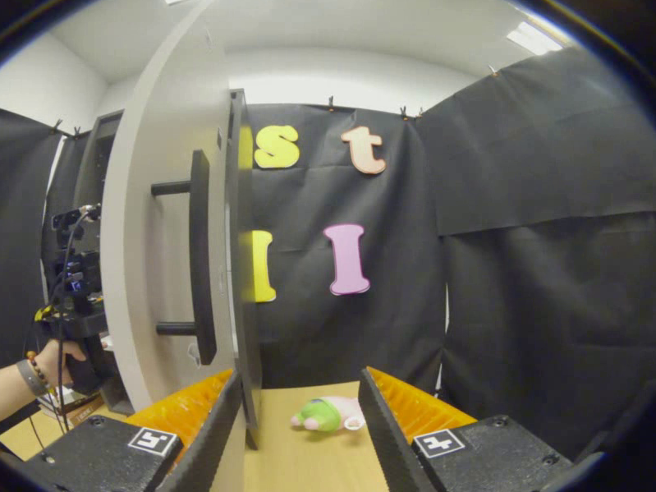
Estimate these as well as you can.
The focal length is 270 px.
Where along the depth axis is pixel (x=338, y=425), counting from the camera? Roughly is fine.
approximately 47 centimetres
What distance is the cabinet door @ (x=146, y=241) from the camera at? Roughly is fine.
approximately 12 centimetres
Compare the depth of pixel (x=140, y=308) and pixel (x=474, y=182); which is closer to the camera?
pixel (x=140, y=308)
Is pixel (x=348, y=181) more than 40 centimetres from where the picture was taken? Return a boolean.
true
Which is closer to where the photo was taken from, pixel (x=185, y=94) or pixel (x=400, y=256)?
pixel (x=185, y=94)
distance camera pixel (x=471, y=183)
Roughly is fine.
approximately 89 centimetres
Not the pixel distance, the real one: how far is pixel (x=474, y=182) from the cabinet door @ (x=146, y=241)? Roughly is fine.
approximately 104 centimetres
